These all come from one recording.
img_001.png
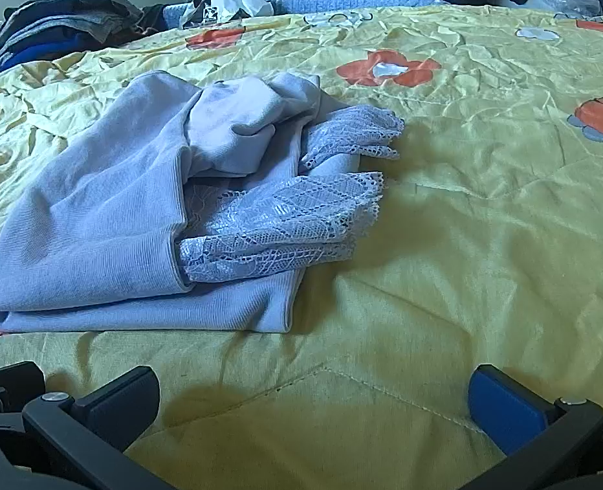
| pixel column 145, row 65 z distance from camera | 522 millimetres. |
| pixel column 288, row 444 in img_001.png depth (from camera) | 134 millimetres. |
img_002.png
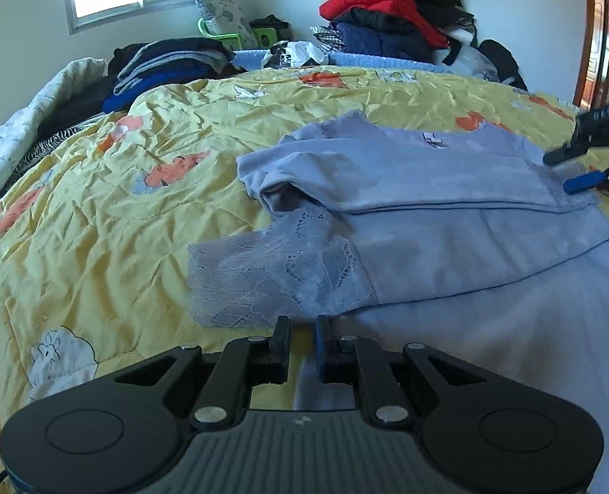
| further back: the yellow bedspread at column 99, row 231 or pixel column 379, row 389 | The yellow bedspread at column 99, row 231. |
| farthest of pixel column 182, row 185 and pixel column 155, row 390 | Pixel column 182, row 185. |
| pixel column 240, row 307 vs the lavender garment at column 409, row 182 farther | The lavender garment at column 409, row 182. |
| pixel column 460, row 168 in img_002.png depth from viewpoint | 272 millimetres. |
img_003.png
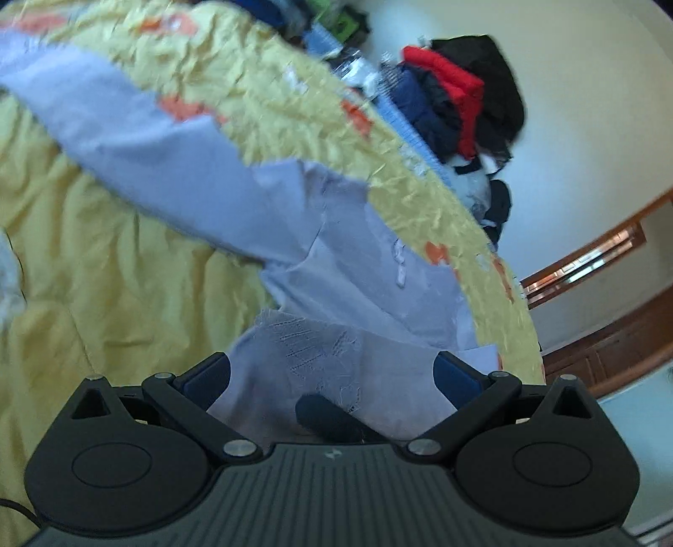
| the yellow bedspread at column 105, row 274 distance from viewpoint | 145 millimetres. |
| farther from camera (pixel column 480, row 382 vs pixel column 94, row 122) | Pixel column 94, row 122. |
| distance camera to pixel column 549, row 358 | 2271 millimetres. |
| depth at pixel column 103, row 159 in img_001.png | 276 millimetres. |
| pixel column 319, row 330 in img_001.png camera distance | 169 millimetres. |
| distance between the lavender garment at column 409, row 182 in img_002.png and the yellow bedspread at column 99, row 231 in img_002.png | 275 millimetres. |
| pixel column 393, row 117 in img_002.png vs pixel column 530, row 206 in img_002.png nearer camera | Pixel column 530, row 206 in img_002.png. |
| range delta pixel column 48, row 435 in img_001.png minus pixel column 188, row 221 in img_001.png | -132 millimetres. |
